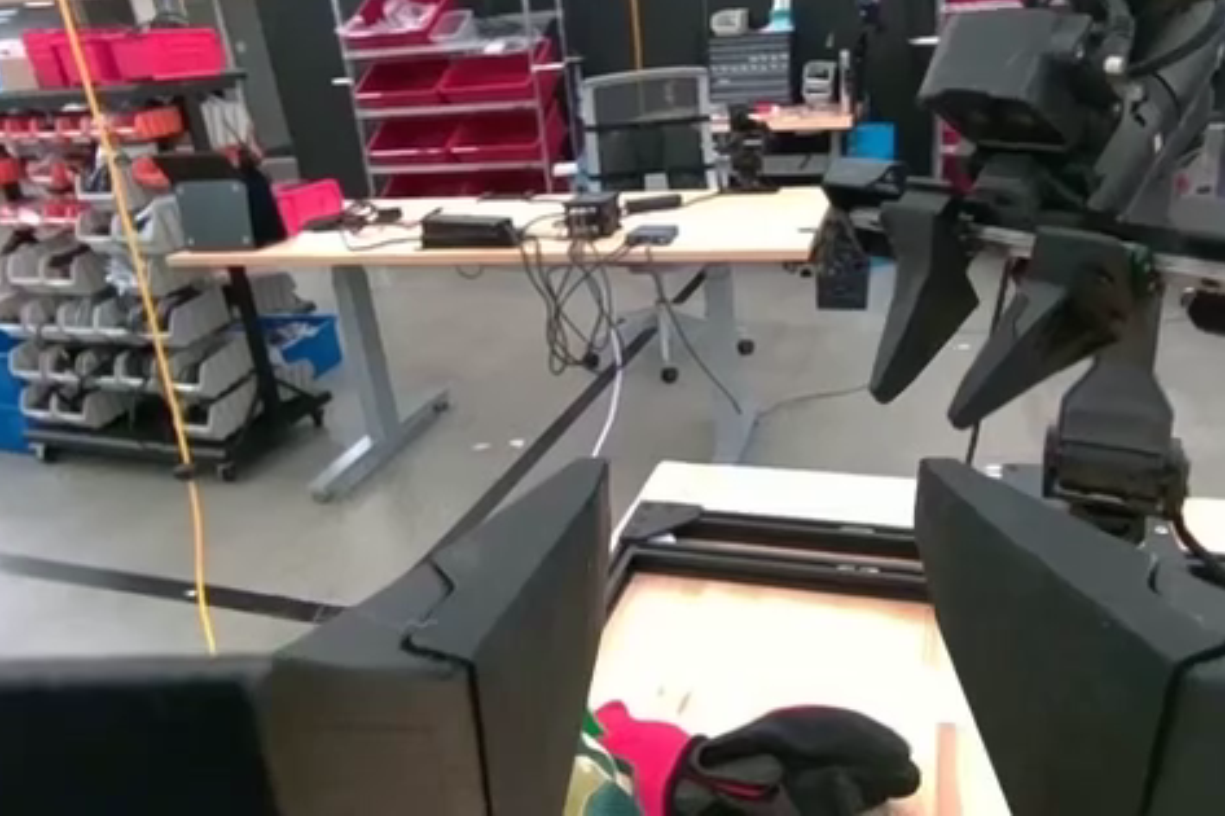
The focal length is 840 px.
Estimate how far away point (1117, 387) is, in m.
0.568
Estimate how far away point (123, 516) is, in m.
2.548
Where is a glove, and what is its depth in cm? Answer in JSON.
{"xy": [817, 762], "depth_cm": 45.3}
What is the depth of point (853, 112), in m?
4.384
